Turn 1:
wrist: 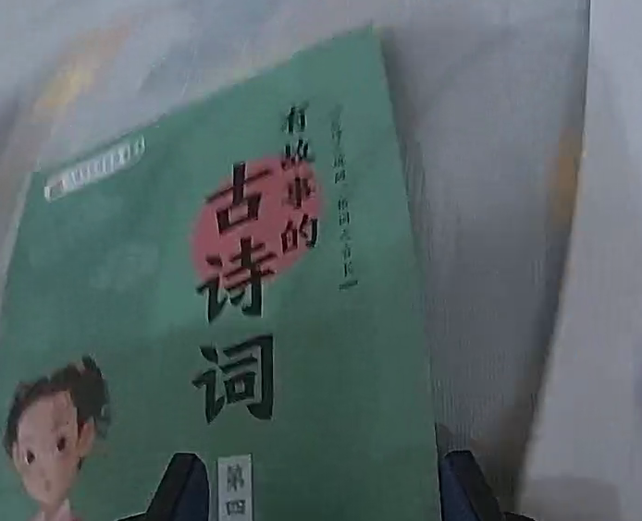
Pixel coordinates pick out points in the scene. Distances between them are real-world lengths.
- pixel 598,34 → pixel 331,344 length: 121 mm.
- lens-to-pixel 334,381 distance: 131 mm.
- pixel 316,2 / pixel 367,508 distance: 185 mm.
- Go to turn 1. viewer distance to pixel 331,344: 136 mm.
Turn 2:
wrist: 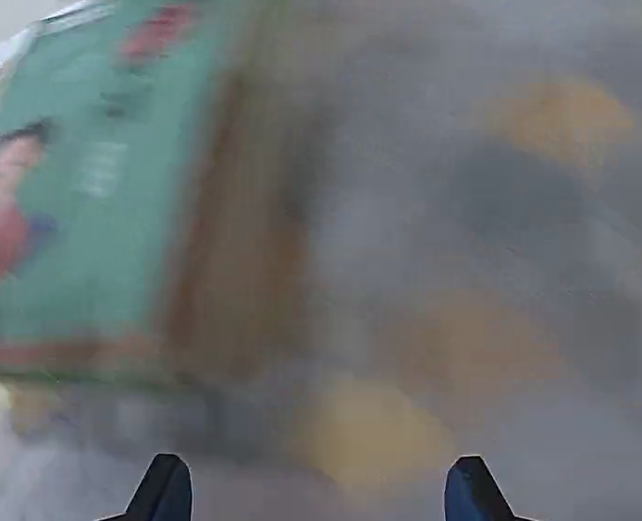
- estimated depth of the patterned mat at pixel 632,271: 167 mm.
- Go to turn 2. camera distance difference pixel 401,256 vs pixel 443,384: 27 mm.
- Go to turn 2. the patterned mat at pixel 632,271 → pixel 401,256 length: 82 mm.
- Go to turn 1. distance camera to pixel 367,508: 114 mm.
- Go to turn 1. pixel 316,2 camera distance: 212 mm.
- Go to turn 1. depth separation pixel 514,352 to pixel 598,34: 28 mm.
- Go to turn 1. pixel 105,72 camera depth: 264 mm.
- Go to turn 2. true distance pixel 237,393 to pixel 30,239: 105 mm.
